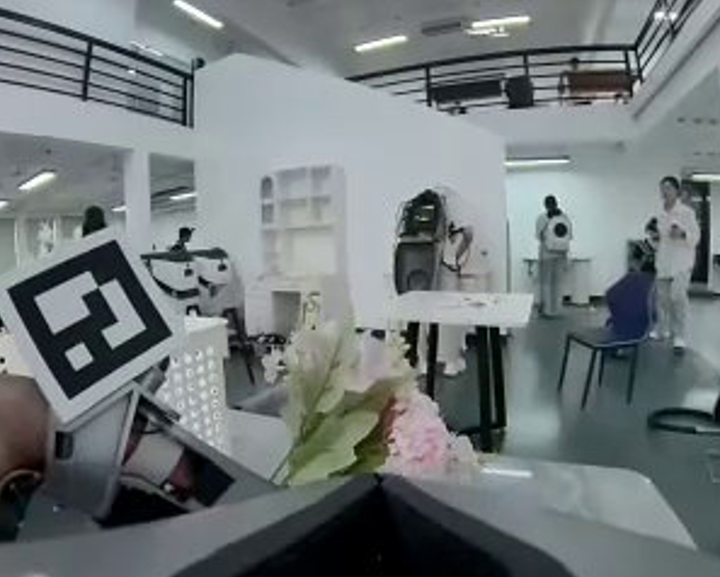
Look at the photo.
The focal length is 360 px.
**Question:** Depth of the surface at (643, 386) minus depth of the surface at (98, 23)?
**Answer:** -1.26m

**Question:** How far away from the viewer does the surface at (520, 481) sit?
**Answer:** 0.40m

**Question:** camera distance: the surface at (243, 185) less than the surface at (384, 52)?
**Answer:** yes

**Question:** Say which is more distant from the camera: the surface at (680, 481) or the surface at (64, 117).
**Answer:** the surface at (64, 117)

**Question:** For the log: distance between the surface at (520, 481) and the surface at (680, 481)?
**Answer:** 1.53m

